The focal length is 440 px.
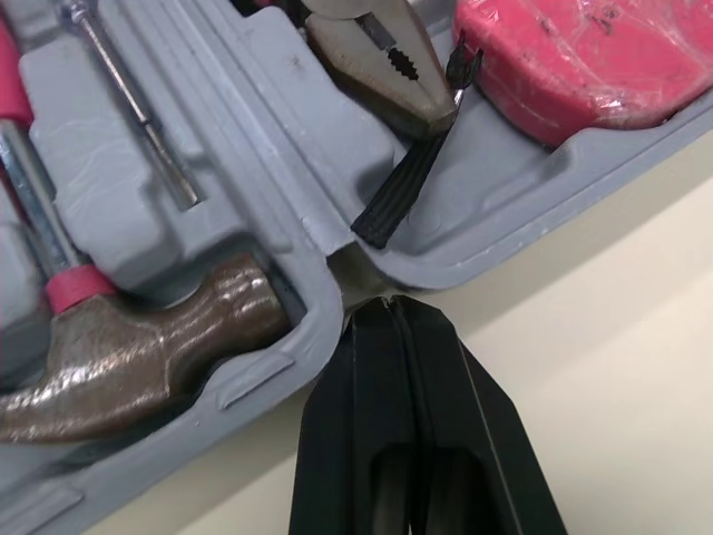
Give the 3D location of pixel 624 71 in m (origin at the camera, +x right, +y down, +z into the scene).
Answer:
(0.059, -0.044, 0.097)

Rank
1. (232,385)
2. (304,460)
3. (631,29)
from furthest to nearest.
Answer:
(631,29) > (232,385) > (304,460)

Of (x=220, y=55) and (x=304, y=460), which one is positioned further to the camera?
(x=220, y=55)

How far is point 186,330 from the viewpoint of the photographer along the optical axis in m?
0.087

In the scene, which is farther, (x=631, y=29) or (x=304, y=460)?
(x=631, y=29)

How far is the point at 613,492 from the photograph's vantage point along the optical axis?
92 mm

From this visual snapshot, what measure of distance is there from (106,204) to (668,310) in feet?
0.432

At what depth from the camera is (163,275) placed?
0.096m

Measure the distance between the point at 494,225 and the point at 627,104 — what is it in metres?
0.040

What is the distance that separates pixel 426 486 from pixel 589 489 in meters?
0.053

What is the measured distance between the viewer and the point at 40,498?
75mm

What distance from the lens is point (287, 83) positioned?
0.334 ft

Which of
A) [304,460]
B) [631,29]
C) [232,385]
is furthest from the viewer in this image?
[631,29]

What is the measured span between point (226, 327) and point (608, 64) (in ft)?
0.334

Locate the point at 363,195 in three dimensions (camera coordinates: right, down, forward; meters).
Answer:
(0.001, -0.016, 0.097)

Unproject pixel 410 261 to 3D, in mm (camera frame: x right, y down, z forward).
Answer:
(10, -2, 88)

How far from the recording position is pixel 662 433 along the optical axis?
9.5cm

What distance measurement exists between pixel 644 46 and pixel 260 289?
0.336 feet

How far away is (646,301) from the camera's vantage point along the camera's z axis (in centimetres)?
10.3

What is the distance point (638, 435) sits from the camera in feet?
0.311

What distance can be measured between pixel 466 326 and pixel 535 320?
1.6 centimetres

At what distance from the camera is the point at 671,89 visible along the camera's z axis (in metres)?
0.095

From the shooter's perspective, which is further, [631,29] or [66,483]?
[631,29]
